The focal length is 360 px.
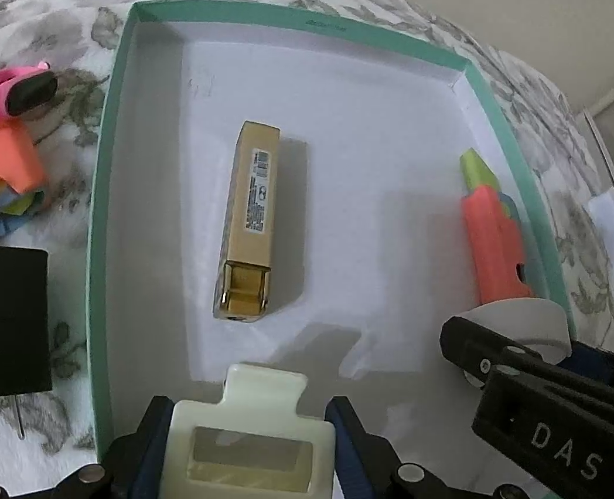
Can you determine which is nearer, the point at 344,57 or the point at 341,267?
the point at 341,267

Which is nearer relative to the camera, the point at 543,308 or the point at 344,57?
the point at 543,308

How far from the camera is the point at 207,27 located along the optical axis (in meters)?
0.178

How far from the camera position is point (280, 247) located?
0.149 metres

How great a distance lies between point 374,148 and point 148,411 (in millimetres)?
164

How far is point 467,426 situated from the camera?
14.9cm

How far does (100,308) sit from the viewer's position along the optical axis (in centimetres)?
9.8

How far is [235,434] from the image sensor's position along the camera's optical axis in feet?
0.319

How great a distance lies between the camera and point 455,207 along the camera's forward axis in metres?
0.194

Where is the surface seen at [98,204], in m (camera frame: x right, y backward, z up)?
(-0.068, -0.106, 0.018)

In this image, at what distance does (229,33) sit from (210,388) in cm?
19.3

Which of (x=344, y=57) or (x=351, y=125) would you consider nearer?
(x=351, y=125)

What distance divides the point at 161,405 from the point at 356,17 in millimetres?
301

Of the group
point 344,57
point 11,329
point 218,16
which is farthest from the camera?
point 344,57

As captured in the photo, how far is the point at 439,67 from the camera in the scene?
9.10 inches

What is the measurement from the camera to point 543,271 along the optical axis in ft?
0.598

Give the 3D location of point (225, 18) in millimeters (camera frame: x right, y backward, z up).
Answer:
(-40, -176, 137)

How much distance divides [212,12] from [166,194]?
0.119 meters

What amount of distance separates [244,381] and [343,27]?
0.210 m

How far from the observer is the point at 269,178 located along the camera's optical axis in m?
0.135

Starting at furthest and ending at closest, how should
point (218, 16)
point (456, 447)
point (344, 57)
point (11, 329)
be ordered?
point (344, 57), point (218, 16), point (456, 447), point (11, 329)

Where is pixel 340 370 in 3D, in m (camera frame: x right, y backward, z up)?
(0.014, -0.138, -0.048)

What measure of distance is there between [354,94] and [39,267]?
0.186 meters
